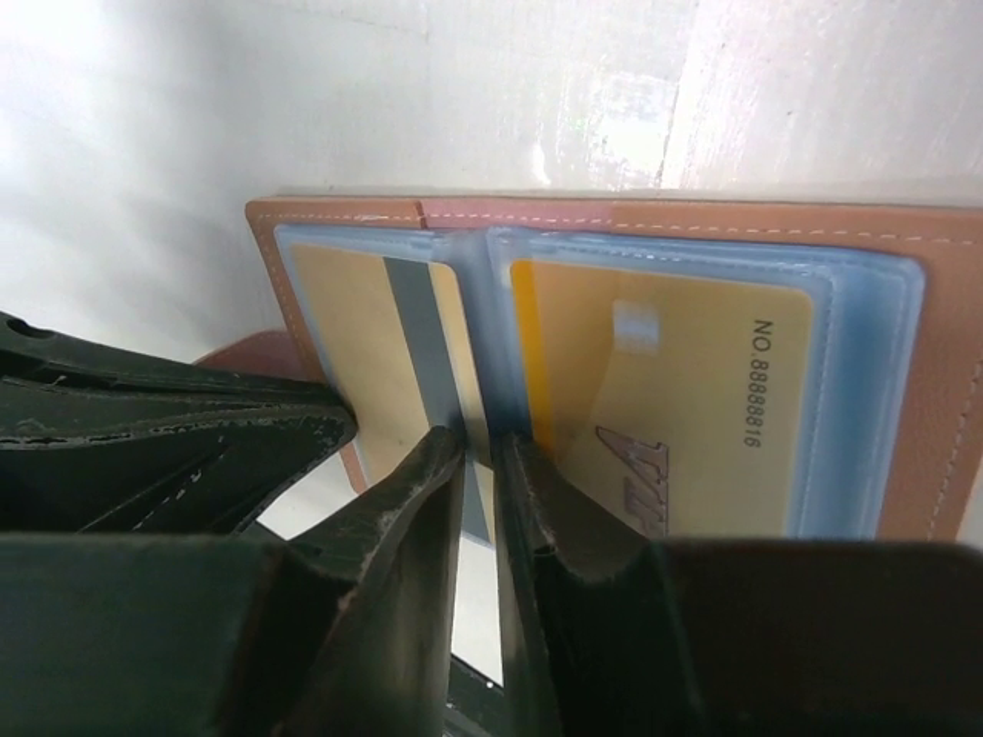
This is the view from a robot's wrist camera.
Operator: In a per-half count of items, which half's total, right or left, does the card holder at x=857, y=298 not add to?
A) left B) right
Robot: A
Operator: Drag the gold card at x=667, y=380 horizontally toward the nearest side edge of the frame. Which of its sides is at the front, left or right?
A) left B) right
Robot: B
